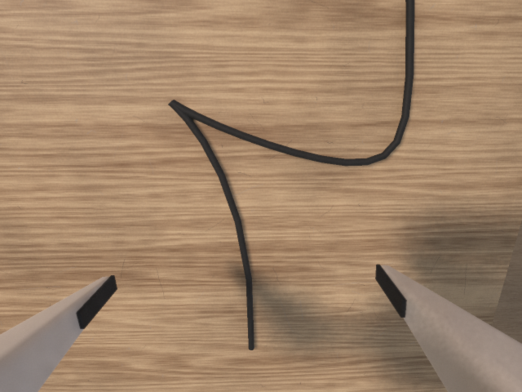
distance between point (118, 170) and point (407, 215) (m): 0.158
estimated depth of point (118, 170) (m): 0.154
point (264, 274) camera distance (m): 0.175
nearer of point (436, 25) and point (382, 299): point (436, 25)
